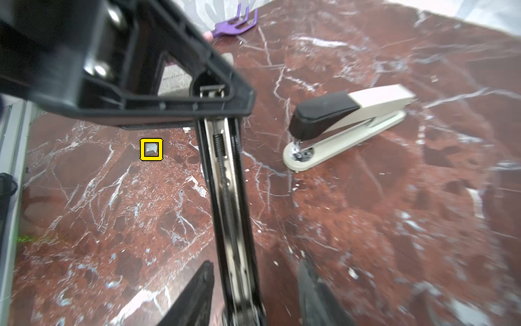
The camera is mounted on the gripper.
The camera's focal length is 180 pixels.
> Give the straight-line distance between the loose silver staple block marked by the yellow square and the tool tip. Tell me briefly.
Close to 23.3 centimeters.
